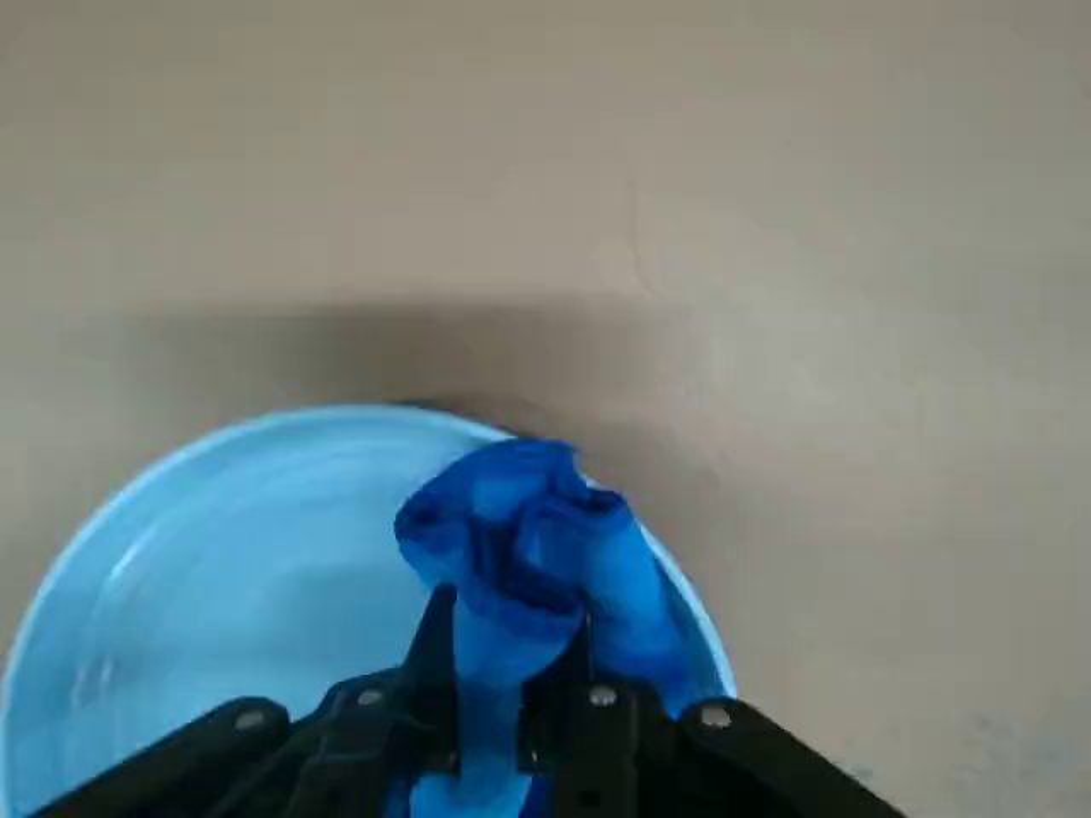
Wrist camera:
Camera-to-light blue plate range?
~7.3 in
